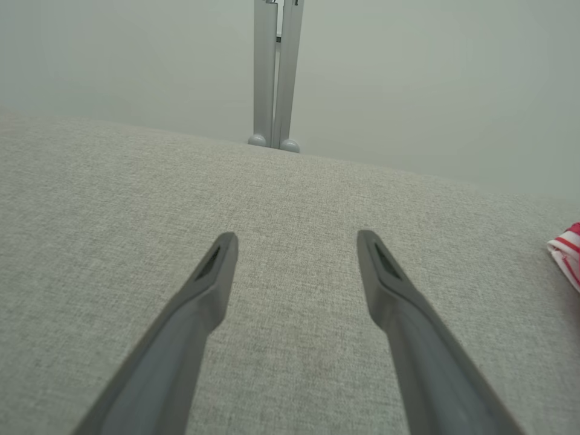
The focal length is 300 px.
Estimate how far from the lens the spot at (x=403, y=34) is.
462 mm
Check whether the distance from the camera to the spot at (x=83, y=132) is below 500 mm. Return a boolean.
True
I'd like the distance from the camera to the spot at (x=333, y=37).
482 mm
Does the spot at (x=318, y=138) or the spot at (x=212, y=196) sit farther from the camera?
The spot at (x=318, y=138)
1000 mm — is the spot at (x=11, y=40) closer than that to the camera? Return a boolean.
True
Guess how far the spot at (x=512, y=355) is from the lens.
152 mm
